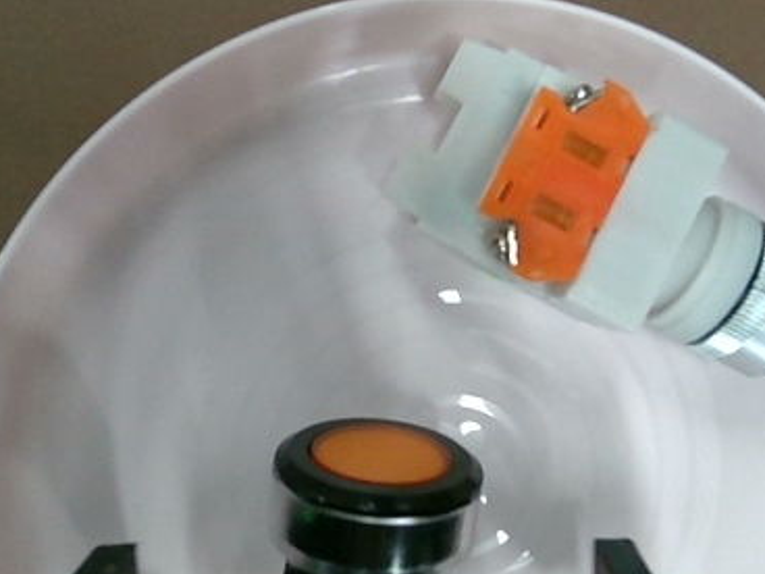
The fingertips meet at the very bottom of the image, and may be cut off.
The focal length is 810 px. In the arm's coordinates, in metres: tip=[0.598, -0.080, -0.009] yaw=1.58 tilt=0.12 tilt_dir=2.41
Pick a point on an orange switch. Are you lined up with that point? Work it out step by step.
Orange switch: pixel (368, 566)
Where the gripper would land: (366, 560)
Offset right in the image ≈ -0.001 m
Offset up in the image ≈ 0.016 m
Image right, in the arm's axes = (cos(yaw), sin(yaw)) = (cos(1.58), sin(1.58)) = (-0.009, 1.000)
Image up, in the arm's axes = (-sin(yaw), cos(yaw)) = (-1.000, -0.009)
Move = offset right × image right + offset up × image up = -0.001 × (-0.009, 1.000) + 0.016 × (-1.000, -0.009) = (-0.016, -0.001) m
New position = tip + move = (0.598, -0.080) + (-0.016, -0.001) = (0.582, -0.081) m
Length of the move = √((-0.016)² + (-0.001)²) = 0.016 m
Lined up (within 0.02 m)? 0.016 < 0.02, so yes
